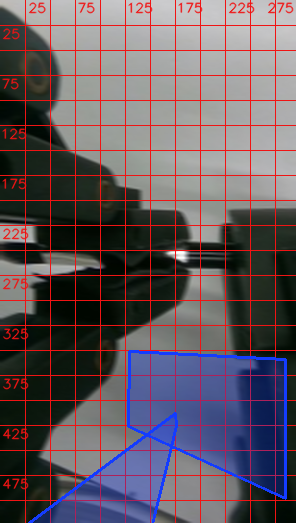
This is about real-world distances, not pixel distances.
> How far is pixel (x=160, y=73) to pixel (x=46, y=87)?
4.2 inches
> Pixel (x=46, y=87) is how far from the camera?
2.3 inches
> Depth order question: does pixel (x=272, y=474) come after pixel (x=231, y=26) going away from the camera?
no
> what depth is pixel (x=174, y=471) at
6.5 inches
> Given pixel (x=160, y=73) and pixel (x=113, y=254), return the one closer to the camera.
pixel (x=113, y=254)
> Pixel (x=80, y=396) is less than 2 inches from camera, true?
no
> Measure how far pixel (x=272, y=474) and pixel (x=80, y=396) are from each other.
1.9 inches
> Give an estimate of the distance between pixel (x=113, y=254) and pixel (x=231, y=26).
4.6 inches
